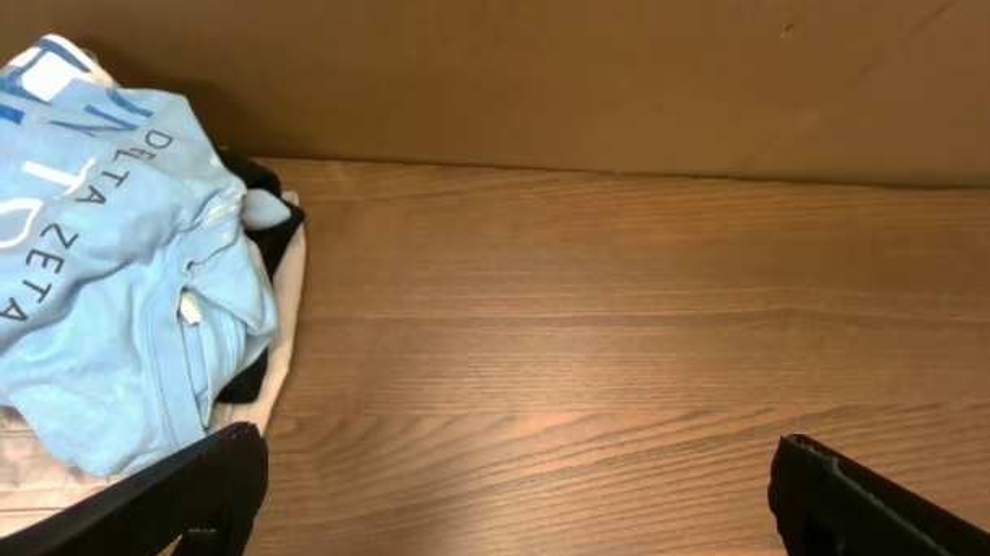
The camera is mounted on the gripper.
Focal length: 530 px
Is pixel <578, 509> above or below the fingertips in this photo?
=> below
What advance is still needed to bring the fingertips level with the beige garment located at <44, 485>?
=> 16.4 cm
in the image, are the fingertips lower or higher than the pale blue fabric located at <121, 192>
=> lower
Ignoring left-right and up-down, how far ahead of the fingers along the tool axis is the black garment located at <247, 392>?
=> 21.6 cm
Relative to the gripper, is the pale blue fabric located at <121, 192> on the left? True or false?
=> true
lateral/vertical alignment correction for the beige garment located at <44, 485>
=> left: 30.1 cm, down: 19.7 cm
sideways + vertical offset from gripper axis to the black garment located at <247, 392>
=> left: 18.9 cm, down: 16.6 cm
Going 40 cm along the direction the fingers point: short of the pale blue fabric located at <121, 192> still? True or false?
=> false
